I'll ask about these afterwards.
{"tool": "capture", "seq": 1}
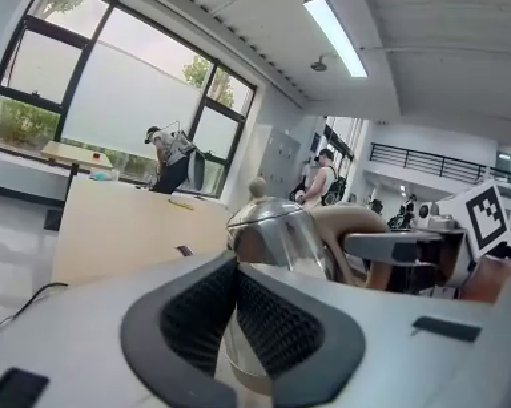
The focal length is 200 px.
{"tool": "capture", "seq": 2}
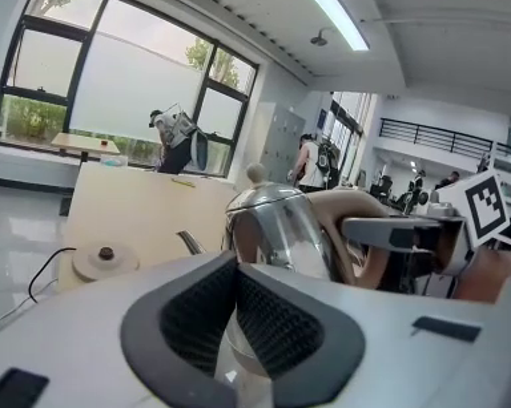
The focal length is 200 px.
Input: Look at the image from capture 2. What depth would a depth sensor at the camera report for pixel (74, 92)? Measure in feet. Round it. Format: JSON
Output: {"estimate_ft": 5}
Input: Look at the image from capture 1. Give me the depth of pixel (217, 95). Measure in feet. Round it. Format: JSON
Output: {"estimate_ft": 9}
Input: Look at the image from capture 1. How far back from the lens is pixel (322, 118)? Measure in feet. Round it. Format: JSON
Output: {"estimate_ft": 15}
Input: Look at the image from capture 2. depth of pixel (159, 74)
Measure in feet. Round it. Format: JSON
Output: {"estimate_ft": 7}
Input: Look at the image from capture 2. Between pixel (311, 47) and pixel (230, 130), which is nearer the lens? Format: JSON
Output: {"estimate": "pixel (311, 47)"}
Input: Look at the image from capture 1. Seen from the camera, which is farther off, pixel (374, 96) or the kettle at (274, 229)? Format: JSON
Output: {"estimate": "pixel (374, 96)"}
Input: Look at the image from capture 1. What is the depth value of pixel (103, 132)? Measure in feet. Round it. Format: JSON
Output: {"estimate_ft": 6}
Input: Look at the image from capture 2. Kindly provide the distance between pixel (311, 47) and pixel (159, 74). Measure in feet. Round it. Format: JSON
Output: {"estimate_ft": 8}
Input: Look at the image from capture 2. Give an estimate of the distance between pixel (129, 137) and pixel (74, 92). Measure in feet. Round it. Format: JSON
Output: {"estimate_ft": 3}
